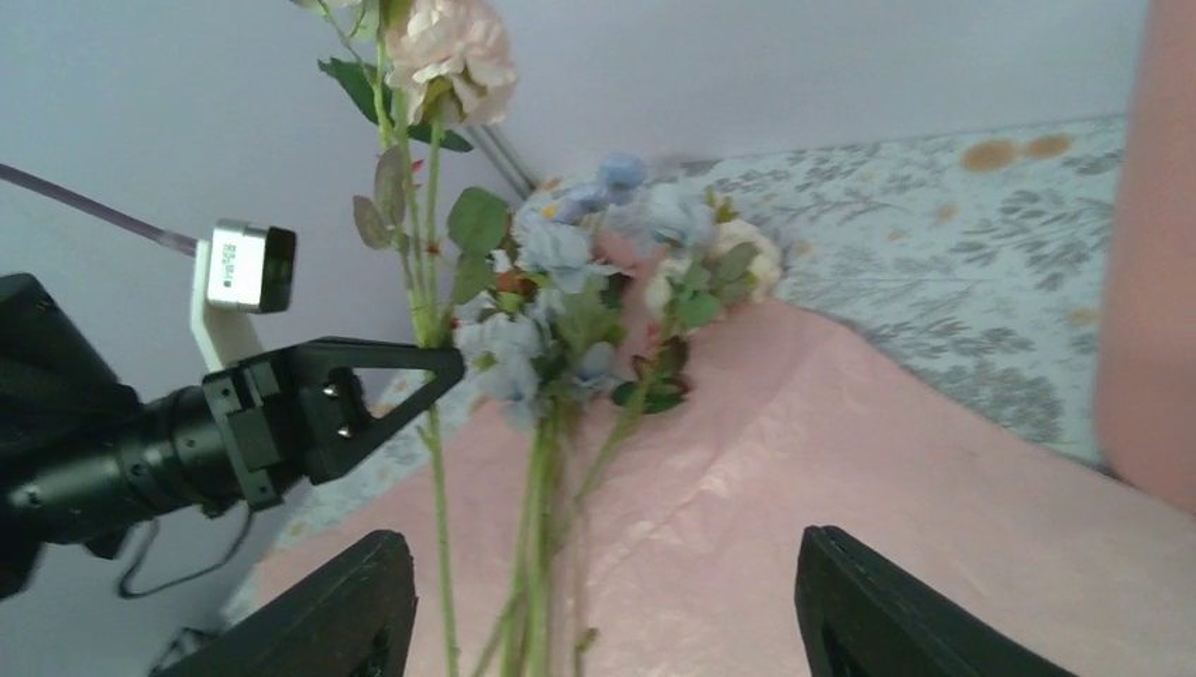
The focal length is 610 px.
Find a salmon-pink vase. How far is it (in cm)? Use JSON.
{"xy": [1144, 412], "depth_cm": 26.3}
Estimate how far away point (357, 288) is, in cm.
78.1
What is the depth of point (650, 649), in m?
0.40
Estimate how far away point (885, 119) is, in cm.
56.4
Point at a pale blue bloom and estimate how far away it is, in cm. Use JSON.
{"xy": [621, 169], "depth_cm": 66.2}
